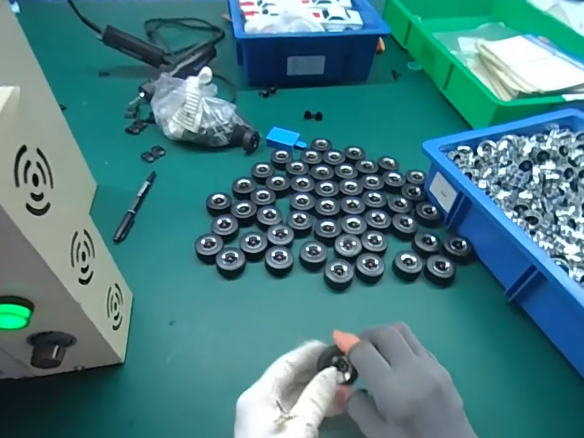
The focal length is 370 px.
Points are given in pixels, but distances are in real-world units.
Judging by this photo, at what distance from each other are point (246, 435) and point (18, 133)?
0.273 metres

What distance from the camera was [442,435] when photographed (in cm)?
27.2

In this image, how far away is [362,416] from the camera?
1.027 ft

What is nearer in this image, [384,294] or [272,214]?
[384,294]

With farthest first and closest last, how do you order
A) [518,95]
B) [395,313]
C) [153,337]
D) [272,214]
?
[518,95] > [272,214] > [395,313] > [153,337]

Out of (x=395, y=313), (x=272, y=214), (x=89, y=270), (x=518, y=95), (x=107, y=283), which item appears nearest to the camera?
(x=89, y=270)

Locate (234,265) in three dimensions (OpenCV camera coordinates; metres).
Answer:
(-0.074, 0.060, 0.479)

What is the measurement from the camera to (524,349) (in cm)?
44.2

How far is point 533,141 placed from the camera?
568 millimetres

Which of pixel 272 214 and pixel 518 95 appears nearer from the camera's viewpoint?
pixel 272 214

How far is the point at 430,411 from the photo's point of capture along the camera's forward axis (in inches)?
10.81

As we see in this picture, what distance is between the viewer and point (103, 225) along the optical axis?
0.530 m

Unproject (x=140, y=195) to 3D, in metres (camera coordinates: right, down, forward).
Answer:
(-0.227, -0.035, 0.553)

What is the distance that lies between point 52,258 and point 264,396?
0.654 feet

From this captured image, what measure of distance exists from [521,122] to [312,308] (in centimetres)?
43.4

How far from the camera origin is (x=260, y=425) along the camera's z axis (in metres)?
0.295

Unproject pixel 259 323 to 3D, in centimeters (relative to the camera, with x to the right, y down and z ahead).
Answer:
(-4.0, 12.7, 44.9)

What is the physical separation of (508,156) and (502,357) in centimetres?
27.5

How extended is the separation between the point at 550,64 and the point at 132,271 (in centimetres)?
82.8

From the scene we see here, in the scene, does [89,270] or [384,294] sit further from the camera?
[384,294]

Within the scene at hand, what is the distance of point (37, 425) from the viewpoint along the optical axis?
0.358 meters

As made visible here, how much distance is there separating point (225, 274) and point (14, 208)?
272mm

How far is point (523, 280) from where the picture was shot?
43.0 cm
